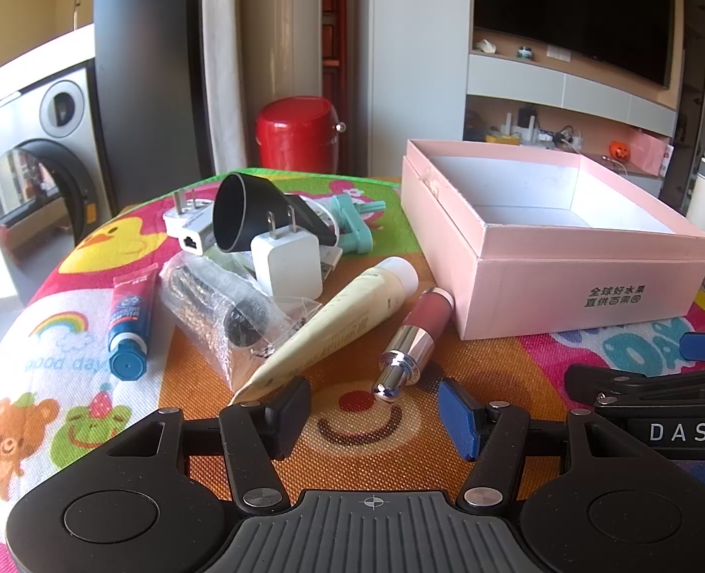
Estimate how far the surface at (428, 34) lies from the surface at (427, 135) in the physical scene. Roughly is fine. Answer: From the surface at (427, 135) to the surface at (428, 34) it is 48 cm.
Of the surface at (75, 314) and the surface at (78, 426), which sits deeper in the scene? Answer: Of the surface at (75, 314) and the surface at (78, 426), the more remote from the camera is the surface at (75, 314).
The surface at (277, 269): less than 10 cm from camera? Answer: no
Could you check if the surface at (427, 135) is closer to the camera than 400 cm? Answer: yes
